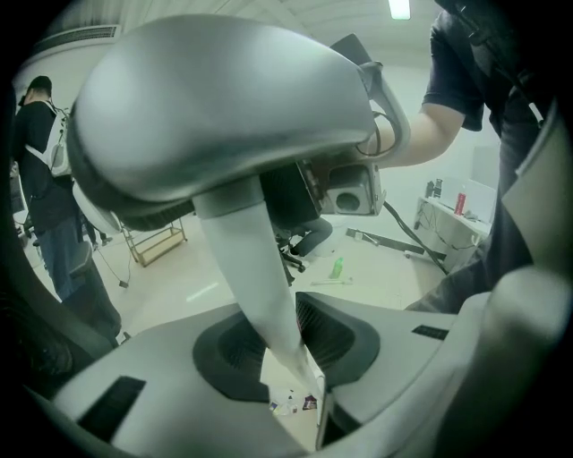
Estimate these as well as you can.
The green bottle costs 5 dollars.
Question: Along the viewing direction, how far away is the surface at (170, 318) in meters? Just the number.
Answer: 0.66

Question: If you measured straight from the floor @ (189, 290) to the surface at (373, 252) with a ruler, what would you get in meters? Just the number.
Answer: 2.01

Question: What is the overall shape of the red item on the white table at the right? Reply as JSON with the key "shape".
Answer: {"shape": "cylindrical"}

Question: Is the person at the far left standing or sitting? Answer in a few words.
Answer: Standing up

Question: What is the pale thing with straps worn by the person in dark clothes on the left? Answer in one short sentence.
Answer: It is a backpack.

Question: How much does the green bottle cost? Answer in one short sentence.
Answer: The green bottle costs 5 dollars.

